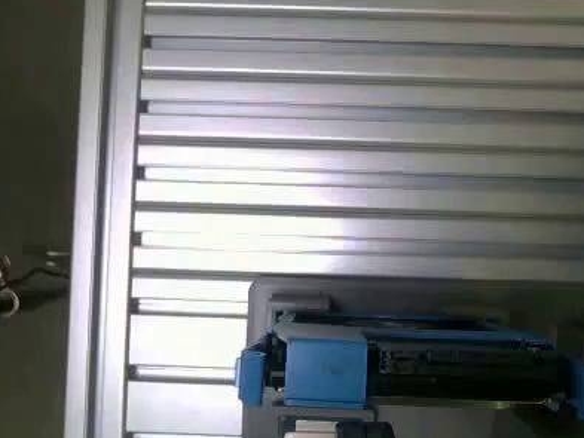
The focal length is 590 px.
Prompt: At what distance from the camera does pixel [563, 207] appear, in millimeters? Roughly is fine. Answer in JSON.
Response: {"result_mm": 337}

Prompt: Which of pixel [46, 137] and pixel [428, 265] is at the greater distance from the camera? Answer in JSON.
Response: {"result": "pixel [46, 137]"}

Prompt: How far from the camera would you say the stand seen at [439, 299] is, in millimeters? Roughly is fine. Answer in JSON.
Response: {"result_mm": 340}

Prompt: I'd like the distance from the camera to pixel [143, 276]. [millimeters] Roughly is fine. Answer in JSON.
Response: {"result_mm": 354}

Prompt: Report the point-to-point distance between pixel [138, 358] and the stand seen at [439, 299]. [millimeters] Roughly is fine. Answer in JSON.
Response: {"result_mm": 181}

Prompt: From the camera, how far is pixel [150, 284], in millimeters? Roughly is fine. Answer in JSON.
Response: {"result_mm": 354}

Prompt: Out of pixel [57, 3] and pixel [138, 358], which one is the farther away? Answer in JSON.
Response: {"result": "pixel [57, 3]"}

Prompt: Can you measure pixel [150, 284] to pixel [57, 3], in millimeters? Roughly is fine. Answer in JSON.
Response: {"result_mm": 1065}

